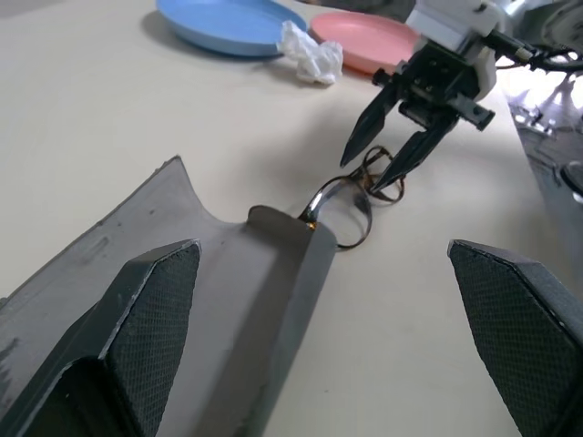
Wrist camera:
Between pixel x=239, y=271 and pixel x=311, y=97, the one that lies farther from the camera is pixel x=311, y=97.
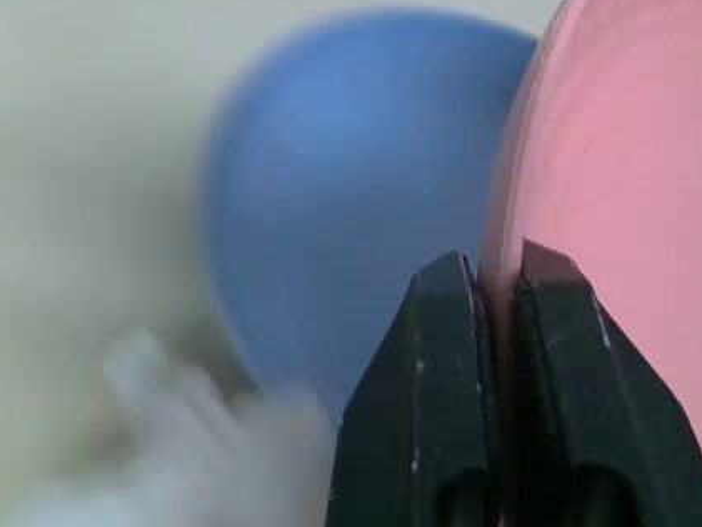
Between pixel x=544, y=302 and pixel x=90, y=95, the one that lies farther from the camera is pixel x=90, y=95.
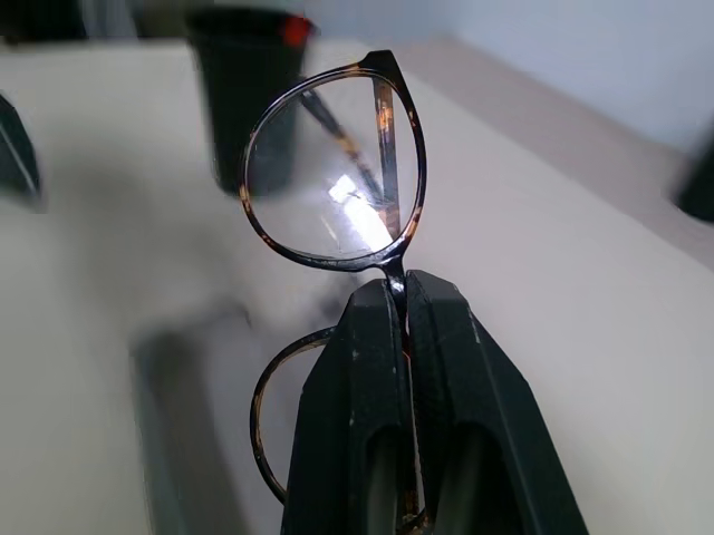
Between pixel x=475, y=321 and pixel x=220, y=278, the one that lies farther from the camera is pixel x=220, y=278.
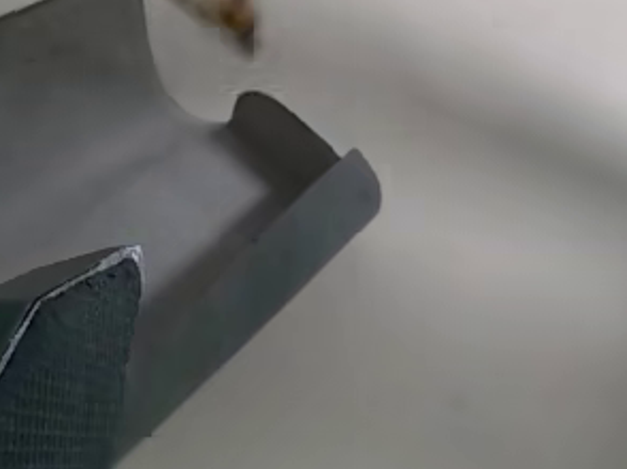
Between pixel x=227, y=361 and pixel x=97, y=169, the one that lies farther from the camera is pixel x=97, y=169.
